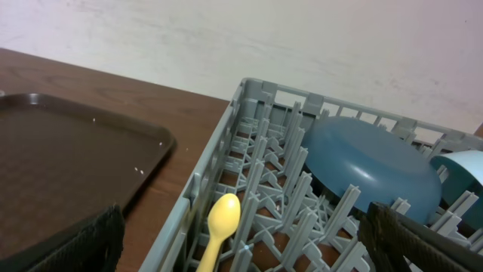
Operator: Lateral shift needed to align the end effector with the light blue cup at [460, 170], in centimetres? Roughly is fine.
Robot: Estimate: 30 centimetres to the right.
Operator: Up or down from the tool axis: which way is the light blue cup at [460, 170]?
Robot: It's down in the gripper's frame.
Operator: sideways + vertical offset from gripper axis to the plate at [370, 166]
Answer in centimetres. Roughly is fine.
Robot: You'd move 16 centimetres to the right and 8 centimetres down.
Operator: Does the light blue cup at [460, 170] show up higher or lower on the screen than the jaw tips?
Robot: The light blue cup at [460, 170] is higher in the photo.
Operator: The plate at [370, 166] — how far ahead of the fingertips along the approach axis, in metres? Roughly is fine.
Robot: I'd say 0.18 metres.
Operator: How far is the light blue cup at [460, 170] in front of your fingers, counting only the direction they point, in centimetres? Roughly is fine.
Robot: About 22 centimetres along the axis.
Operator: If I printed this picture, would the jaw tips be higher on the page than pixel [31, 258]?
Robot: Yes.
